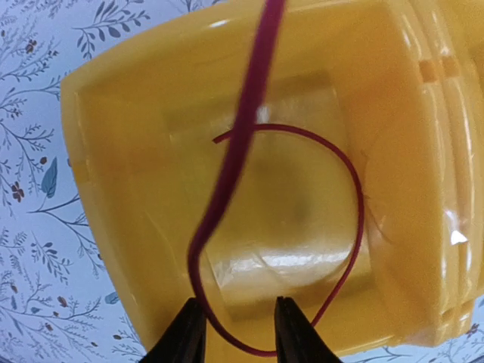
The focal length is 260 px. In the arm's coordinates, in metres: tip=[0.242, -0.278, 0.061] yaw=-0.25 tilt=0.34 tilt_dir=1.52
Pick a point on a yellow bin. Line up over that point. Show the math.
Yellow bin: pixel (379, 76)
Where the gripper would land: (247, 254)
Gap right in the image ~ 0.050 m
Gap up in the image ~ 0.090 m
Image right, in the arm's axes = (cos(yaw), sin(yaw)) = (cos(-0.25), sin(-0.25)) = (0.969, -0.247)
Image up, in the arm's axes = (-sin(yaw), cos(yaw)) = (0.247, 0.969)
Move = gap right * image right + gap up * image up = 0.050 * (0.969, -0.247) + 0.090 * (0.247, 0.969) = (0.071, 0.075) m
Goal = tip + move = (0.242, -0.278) + (0.071, 0.075) = (0.313, -0.203) m
Length of the move = sqrt(0.071**2 + 0.075**2) = 0.103 m
Lined up already (within 0.02 m)? 0.103 >= 0.02, so no
